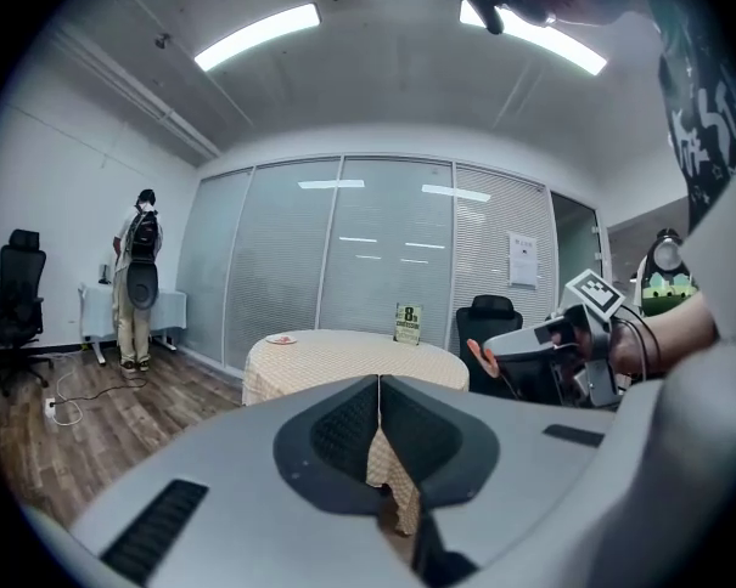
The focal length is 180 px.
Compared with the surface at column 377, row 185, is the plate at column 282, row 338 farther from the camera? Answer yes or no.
no
